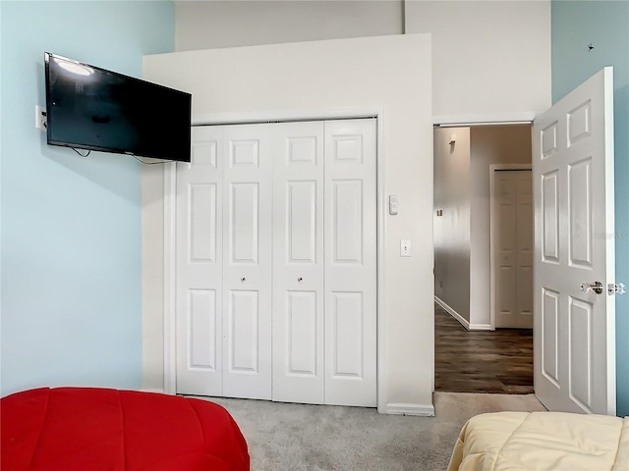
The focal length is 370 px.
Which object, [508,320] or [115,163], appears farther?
[508,320]

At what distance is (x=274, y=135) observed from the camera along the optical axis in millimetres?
2633

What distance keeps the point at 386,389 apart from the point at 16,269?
2250 mm

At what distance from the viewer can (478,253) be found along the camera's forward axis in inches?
192

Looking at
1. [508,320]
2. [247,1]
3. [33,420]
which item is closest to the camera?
[33,420]

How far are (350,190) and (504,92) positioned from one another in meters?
1.42

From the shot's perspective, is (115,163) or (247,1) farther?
(247,1)

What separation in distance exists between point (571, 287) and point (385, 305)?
1091 millimetres

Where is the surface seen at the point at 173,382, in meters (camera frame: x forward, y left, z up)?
(2.74, 1.05, -1.10)

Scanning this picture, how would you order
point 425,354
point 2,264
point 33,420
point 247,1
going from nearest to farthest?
point 33,420 → point 2,264 → point 425,354 → point 247,1

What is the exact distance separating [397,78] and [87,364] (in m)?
2.71

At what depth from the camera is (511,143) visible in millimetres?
4824

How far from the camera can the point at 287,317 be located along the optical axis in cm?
263

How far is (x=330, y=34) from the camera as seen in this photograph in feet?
9.99

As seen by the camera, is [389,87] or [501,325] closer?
[389,87]

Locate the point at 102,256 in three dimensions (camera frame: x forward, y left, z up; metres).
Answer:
(2.38, 1.38, -0.14)

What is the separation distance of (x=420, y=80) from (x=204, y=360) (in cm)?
251

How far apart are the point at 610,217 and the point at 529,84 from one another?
1422 mm

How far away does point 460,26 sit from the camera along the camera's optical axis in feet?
9.18

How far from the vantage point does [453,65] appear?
2803 mm

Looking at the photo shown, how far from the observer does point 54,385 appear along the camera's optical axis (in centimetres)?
201

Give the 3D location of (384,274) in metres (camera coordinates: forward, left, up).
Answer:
(2.49, -0.48, -0.26)
